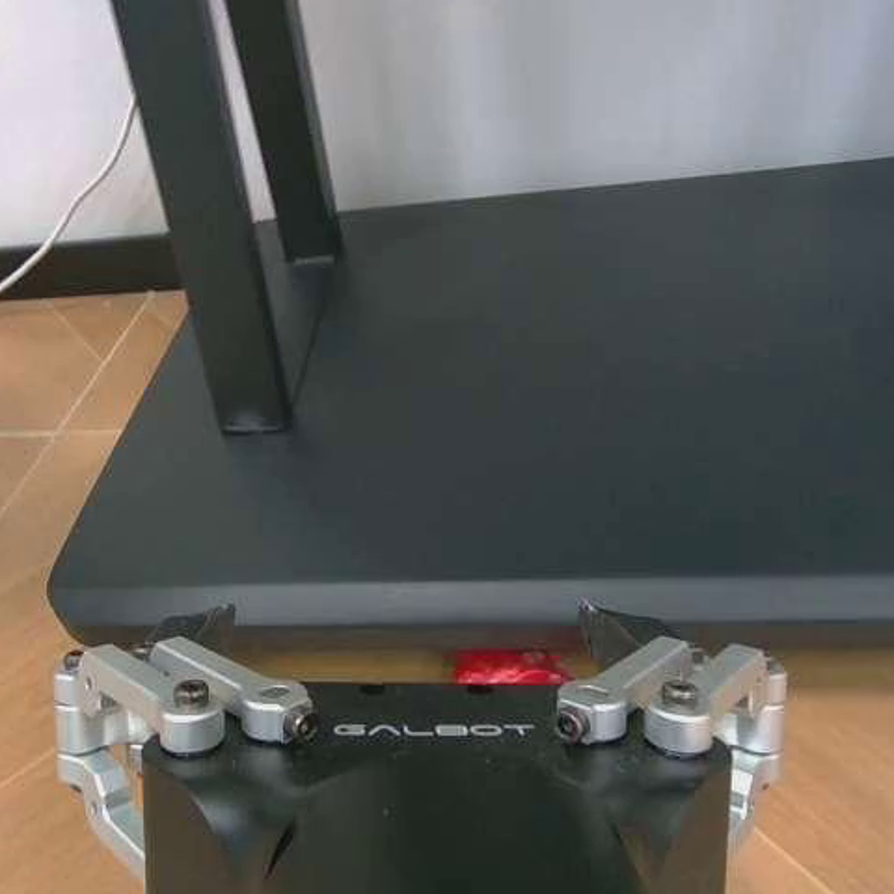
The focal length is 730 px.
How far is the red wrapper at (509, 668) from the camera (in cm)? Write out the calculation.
Physical size ≈ 5.3 cm
Endpoints: (453, 668), (563, 668)
Size in the image = 563 - 453 = 110 px
Depth = focal length · physical size / size in the image = 730 · 5.3 / 110 = 35.2 cm
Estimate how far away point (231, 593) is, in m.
0.339
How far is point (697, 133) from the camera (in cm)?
59.1
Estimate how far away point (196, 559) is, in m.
0.356
